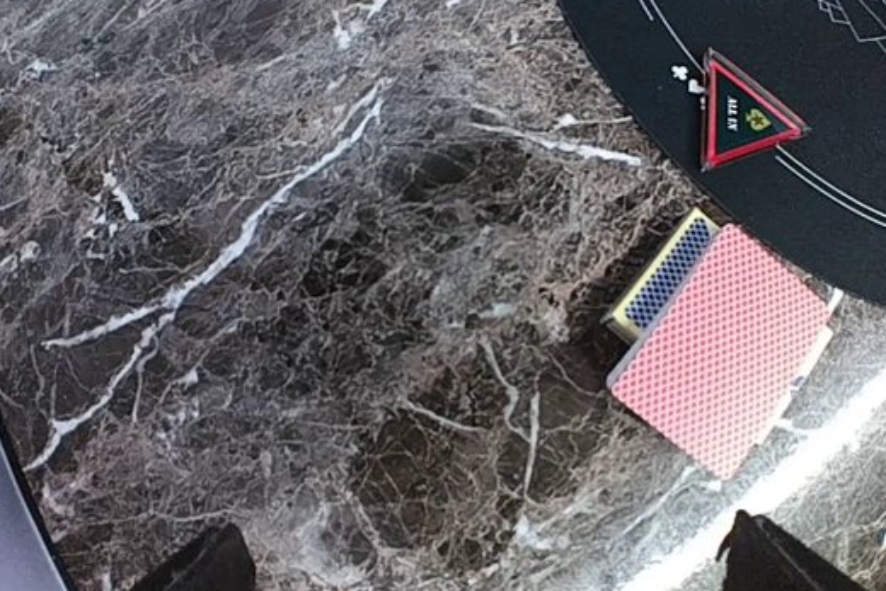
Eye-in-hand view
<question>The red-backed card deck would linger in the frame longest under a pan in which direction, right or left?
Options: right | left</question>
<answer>right</answer>
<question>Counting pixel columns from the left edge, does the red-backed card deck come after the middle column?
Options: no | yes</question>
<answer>yes</answer>
